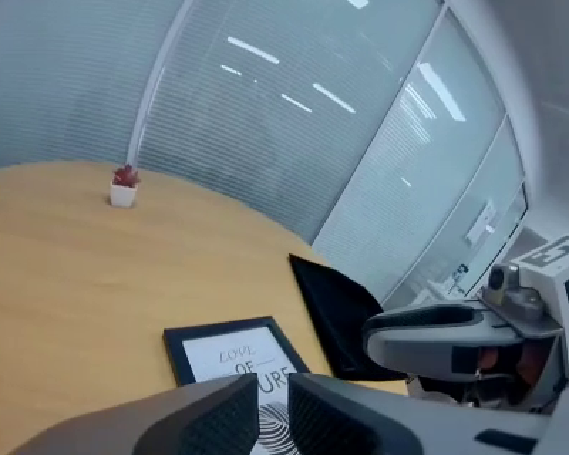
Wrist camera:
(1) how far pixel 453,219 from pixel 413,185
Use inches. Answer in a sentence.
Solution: As the crow flies, pixel 453,219 to pixel 413,185 is 26.9 in.
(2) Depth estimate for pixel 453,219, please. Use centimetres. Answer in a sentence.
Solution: From the viewpoint of this photo, pixel 453,219 is 165.7 cm away.
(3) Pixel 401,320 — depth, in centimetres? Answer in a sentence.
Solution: From where the picture was taken, pixel 401,320 is about 16.8 cm away.
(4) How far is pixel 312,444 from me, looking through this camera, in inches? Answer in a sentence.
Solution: Along the camera's viewing axis, pixel 312,444 is 2.5 in out.
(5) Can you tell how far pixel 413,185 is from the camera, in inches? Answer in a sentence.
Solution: The distance from the camera to pixel 413,185 is 54.4 in.
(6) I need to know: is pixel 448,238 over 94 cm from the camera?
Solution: yes
